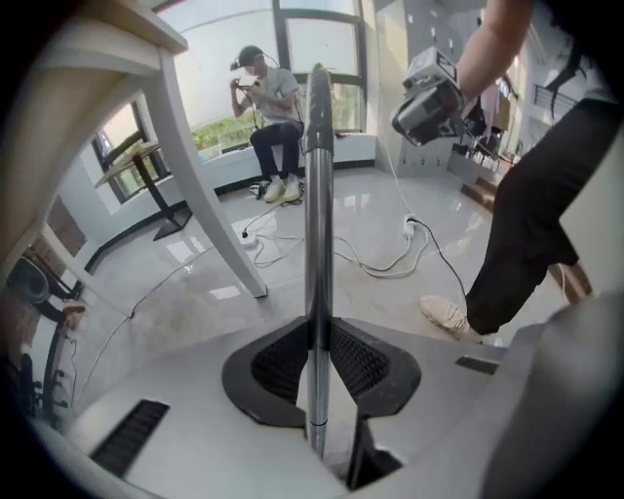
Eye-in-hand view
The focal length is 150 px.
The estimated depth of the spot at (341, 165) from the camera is 1.495 m.
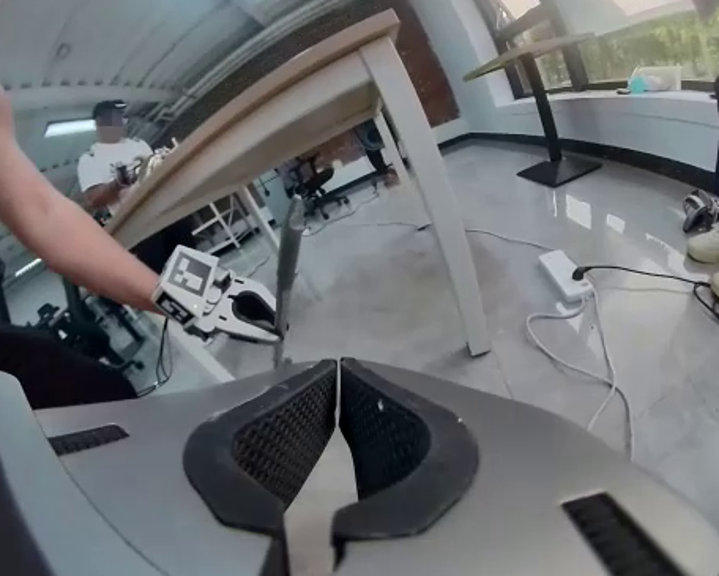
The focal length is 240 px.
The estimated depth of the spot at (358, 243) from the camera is 1.571 m.
